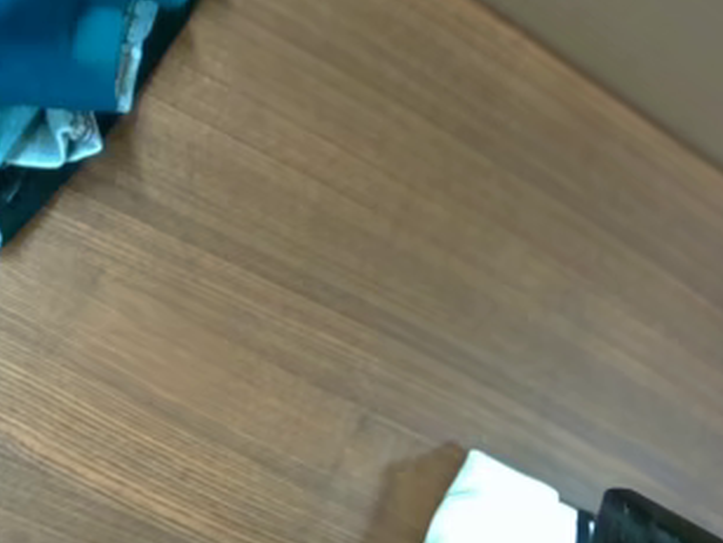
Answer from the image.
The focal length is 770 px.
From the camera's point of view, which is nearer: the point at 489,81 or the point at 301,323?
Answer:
The point at 301,323 is closest.
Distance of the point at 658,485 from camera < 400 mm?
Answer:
Nope.
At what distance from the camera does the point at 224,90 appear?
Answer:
That's 430 mm.
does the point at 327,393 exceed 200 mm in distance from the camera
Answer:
Yep.
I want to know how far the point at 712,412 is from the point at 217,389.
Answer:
approx 346 mm
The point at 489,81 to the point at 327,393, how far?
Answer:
approx 235 mm
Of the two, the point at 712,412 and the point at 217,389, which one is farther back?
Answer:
It's the point at 712,412.
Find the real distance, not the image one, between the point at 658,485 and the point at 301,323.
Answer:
Straight line: 263 mm.
